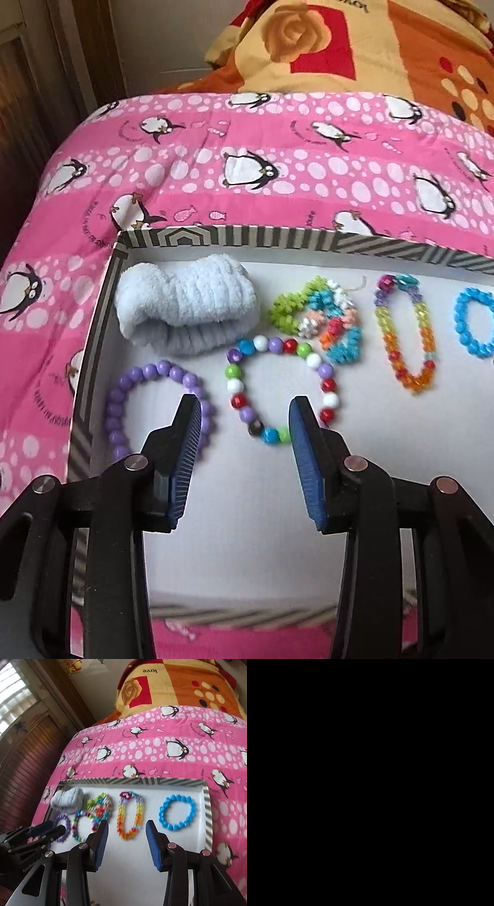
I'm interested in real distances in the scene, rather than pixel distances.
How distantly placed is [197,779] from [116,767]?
0.181 metres

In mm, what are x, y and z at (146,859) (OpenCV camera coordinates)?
(36, 116, 149)

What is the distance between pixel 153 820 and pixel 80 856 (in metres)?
0.143

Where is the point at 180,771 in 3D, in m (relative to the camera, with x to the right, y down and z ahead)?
(0.114, -0.023, 0.213)

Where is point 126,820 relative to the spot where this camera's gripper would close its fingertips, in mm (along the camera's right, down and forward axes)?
(2, 18, 71)

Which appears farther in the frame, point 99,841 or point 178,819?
point 178,819

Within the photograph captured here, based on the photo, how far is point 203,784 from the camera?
6.01 inches

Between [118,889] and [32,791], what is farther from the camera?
[32,791]

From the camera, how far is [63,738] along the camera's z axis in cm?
55.7

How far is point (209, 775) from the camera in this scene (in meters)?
0.183

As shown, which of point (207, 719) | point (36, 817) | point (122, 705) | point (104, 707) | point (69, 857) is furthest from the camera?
point (104, 707)

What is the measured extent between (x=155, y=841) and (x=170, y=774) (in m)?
0.167

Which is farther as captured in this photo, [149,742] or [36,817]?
[36,817]

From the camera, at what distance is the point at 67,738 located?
0.579 m

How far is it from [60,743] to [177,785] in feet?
1.979

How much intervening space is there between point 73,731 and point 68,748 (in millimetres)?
270

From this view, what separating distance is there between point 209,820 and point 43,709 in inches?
27.97

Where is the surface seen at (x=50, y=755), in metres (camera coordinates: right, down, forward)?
(-0.369, -0.146, 0.500)

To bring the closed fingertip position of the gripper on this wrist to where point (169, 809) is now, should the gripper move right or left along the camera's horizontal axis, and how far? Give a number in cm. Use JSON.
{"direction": "right", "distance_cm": 7.3}

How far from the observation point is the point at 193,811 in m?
0.157

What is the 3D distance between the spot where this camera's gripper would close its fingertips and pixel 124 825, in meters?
0.072

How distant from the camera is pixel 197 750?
0.215m

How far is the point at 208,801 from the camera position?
0.436ft

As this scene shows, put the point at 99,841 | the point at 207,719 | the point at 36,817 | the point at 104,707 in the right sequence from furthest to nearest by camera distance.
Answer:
the point at 104,707 → the point at 36,817 → the point at 207,719 → the point at 99,841

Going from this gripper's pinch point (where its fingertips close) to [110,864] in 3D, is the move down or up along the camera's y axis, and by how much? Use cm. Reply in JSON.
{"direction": "down", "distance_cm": 8.7}

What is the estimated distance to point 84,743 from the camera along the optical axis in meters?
0.385

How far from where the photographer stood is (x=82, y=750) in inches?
14.36
